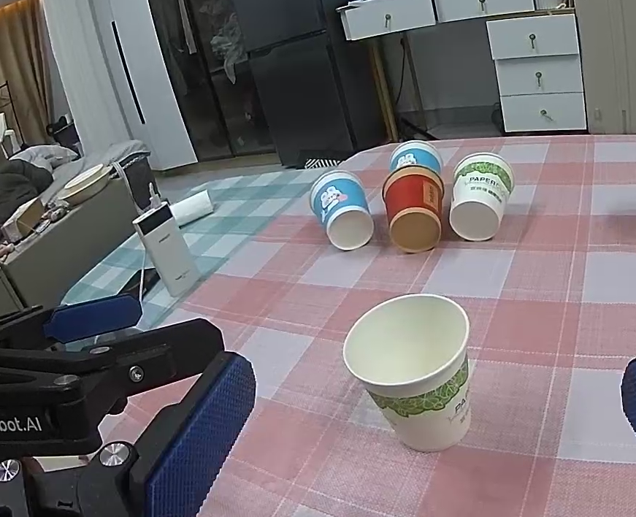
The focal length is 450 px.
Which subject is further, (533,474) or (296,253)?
(296,253)

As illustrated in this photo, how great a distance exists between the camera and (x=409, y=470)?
266 mm

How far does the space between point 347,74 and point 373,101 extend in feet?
0.769

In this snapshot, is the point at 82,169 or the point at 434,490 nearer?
the point at 434,490

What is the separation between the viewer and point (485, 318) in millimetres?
360

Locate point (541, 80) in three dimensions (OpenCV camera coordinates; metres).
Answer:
(0.847, -0.706, 1.501)

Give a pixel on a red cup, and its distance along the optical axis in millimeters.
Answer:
[412,208], 456 millimeters

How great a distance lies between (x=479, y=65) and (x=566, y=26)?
72.5cm

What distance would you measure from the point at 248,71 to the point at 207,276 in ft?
6.229

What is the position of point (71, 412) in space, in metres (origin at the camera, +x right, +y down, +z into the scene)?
(-0.073, 0.043, 0.109)

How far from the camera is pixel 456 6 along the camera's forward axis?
1.513 m

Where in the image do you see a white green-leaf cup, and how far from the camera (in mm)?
(480, 197), 434 mm

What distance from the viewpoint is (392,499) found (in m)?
0.252

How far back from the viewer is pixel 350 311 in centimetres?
43.6

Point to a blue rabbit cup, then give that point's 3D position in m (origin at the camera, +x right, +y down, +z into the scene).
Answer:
(342, 208), at (0.027, -0.056, 0.508)

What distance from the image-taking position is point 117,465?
7.8 centimetres

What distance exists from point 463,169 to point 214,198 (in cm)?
84.9

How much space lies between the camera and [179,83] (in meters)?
2.695

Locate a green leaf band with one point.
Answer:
(423, 404)

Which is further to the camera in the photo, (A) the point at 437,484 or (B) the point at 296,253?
(B) the point at 296,253

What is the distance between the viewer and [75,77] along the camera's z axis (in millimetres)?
2751
